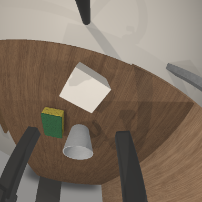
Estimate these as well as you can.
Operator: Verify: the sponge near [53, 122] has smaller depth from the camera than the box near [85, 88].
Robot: no
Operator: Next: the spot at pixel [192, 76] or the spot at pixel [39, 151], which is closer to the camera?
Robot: the spot at pixel [39, 151]
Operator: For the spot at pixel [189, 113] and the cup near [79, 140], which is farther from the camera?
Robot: the spot at pixel [189, 113]
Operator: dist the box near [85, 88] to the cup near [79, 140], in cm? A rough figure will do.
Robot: 15 cm
